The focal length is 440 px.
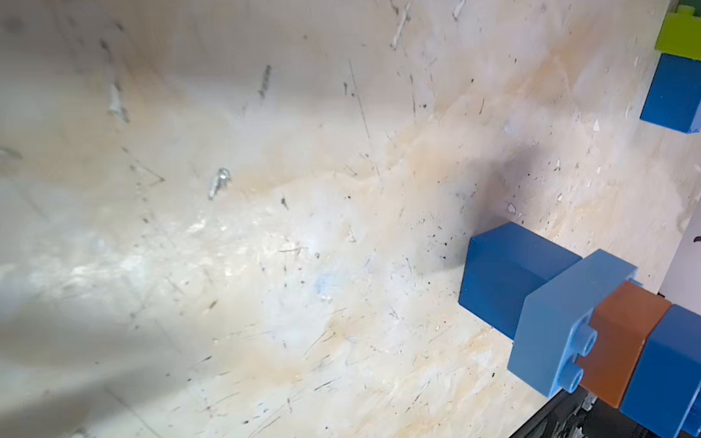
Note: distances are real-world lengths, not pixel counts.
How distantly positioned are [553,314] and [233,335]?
97mm

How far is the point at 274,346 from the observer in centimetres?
13.1

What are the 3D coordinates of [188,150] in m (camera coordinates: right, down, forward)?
(-0.030, -0.012, 0.098)

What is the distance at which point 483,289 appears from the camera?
0.18m

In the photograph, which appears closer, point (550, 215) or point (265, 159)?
point (265, 159)

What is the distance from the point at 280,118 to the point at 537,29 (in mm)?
105

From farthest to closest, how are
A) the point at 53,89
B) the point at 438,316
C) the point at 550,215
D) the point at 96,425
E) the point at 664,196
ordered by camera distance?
the point at 664,196
the point at 550,215
the point at 438,316
the point at 96,425
the point at 53,89

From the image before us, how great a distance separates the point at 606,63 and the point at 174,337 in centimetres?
20.9

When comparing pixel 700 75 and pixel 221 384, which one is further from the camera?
pixel 700 75

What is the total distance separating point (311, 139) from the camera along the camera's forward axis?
0.11m

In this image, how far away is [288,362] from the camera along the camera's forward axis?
13.6cm

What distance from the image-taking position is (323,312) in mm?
138

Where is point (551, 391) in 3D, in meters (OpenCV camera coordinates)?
(0.070, 0.057, 0.138)

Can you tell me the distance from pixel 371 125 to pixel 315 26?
2.8 cm

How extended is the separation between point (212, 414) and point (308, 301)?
0.121ft

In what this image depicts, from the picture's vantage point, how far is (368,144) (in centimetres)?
12.5

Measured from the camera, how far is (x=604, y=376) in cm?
13.5

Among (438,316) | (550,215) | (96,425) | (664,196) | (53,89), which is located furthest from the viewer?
(664,196)

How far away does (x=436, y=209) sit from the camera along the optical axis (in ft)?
0.51

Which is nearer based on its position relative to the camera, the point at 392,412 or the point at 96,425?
the point at 96,425

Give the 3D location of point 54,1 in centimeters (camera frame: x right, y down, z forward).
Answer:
(-4.1, -2.9, 8.0)

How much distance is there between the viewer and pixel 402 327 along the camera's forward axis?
0.17m

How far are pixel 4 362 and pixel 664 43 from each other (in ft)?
0.98
